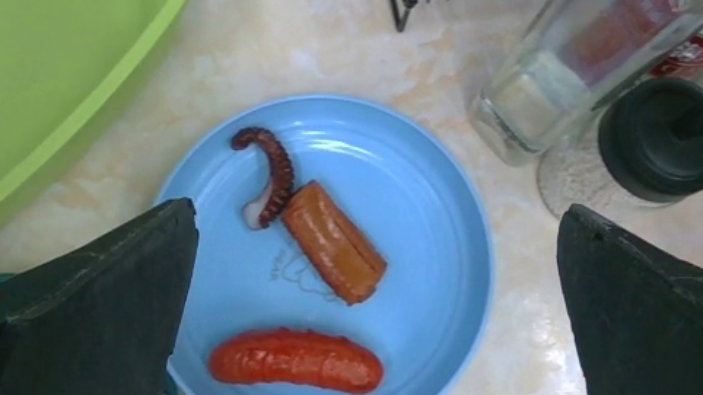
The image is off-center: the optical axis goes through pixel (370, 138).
> Position of the sausage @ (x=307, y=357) w.r.t. the fingertips, camera axes x right, y up, z backward, in inches.
(-1.3, -3.9, -7.4)
